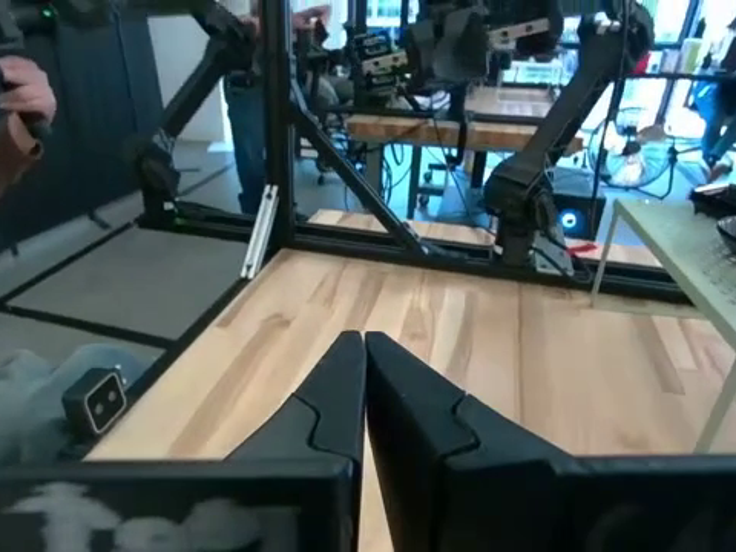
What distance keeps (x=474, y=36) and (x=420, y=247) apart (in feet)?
1.22

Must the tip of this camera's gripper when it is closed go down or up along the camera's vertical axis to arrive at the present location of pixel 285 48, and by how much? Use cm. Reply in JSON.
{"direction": "up", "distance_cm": 33.0}

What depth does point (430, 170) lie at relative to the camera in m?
3.29

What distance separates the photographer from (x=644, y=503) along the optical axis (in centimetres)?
3.8

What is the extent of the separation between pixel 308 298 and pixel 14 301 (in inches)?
86.04

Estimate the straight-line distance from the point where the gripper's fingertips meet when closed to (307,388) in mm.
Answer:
35

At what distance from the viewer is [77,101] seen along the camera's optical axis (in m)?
2.90

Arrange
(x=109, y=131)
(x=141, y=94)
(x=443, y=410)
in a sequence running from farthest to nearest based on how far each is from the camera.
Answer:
(x=141, y=94), (x=109, y=131), (x=443, y=410)

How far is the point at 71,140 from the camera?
289.2 centimetres

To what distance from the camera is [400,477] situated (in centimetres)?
7.8

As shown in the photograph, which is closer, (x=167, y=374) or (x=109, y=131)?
(x=167, y=374)

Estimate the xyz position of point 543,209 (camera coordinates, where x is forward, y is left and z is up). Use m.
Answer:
(0.703, -0.239, 0.092)

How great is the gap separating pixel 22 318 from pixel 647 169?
170.36 inches

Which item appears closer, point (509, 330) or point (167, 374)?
point (167, 374)

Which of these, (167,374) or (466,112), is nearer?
(167,374)

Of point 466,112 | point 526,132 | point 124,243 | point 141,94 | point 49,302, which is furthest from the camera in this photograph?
point 141,94

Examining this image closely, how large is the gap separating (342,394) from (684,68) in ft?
15.77

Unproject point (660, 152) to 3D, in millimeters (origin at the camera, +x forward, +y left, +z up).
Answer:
(4146, -2324, 988)

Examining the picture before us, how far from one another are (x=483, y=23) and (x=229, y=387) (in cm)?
42.3

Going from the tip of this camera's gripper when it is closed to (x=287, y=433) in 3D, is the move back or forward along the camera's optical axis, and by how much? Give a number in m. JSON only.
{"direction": "back", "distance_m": 0.047}

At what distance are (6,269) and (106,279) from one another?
0.59 m

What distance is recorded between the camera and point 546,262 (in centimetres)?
74.8

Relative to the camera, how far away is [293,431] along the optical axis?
0.206 feet

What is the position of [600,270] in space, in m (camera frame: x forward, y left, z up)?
(0.673, -0.301, 0.007)

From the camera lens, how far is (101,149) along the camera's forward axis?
3.15m

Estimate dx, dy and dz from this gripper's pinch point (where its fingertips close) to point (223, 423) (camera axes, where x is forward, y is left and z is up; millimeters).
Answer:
(360, 141, -125)

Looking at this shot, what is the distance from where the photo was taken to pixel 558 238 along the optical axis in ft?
2.52
